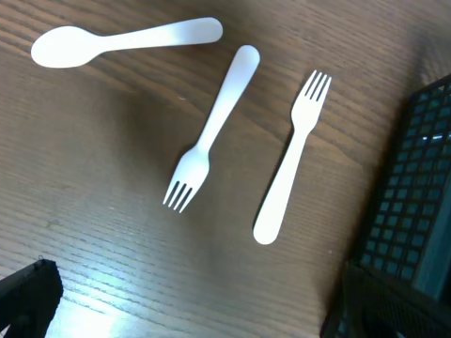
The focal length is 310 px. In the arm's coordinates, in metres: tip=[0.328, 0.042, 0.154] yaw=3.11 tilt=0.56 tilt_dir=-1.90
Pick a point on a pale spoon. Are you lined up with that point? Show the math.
Pale spoon: pixel (126, 42)
Where the gripper would land: (161, 223)
Offset right in the image ≈ -0.034 m
Offset up in the image ≈ 0.152 m
Image right, in the arm's axes = (cos(yaw), sin(yaw)) = (cos(3.11), sin(3.11)) = (-1.000, 0.032)
Image up, in the arm's axes = (-sin(yaw), cos(yaw)) = (-0.032, -1.000)
Move = offset right · image right + offset up · image up = -0.034 · (-1.000, 0.032) + 0.152 · (-0.032, -1.000) = (0.029, -0.153) m
New position = tip + move = (0.328, 0.042) + (0.029, -0.153) = (0.357, -0.111) m
Length of the move = √(0.029² + (-0.153)²) = 0.156 m
Lined up (within 0.02 m)? 0.156 ≥ 0.02, so no
